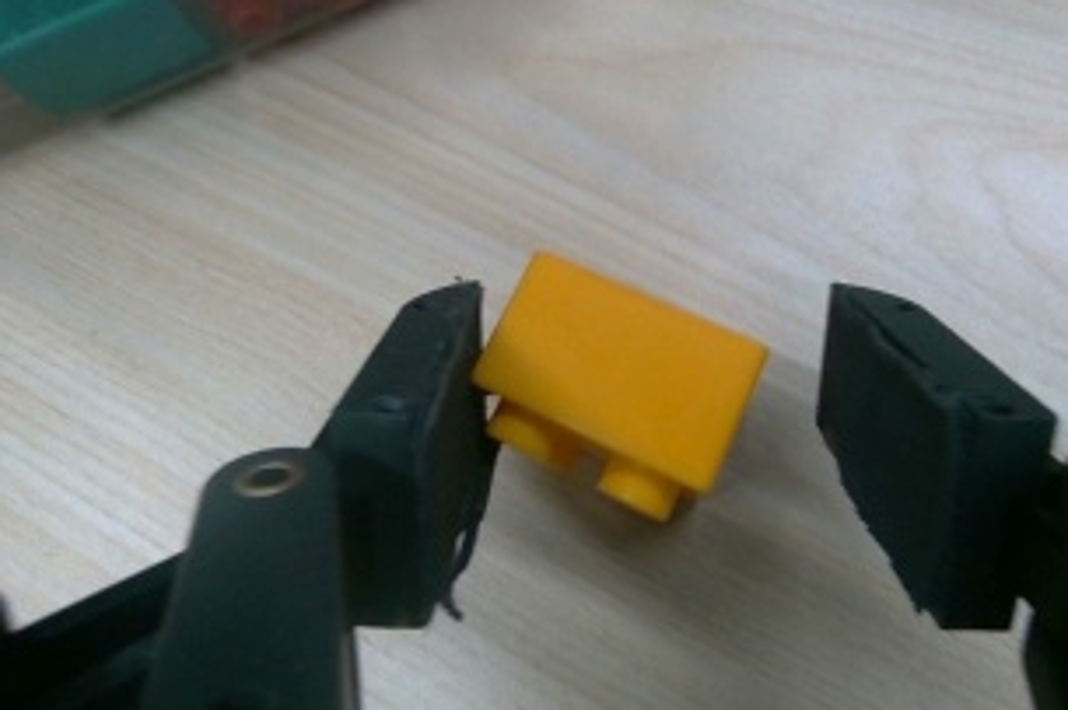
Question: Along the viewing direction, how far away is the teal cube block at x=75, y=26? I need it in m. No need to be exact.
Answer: 0.13 meters

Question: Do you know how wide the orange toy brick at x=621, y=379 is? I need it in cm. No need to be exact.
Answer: 2 centimeters

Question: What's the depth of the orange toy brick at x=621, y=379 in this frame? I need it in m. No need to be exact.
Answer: 0.08 meters

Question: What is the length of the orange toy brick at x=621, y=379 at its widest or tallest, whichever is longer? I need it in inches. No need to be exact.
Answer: 1 inch

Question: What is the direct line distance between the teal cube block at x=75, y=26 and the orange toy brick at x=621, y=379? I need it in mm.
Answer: 112 millimeters

